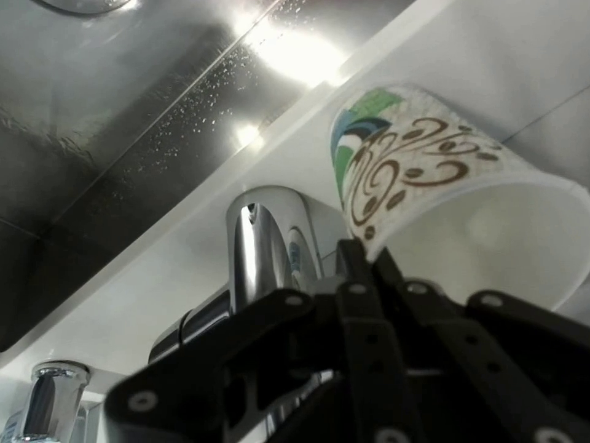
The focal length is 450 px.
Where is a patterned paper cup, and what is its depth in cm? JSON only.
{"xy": [533, 240], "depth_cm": 18.3}
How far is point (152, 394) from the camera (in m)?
0.086
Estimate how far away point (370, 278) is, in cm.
13.5
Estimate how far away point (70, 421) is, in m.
0.364
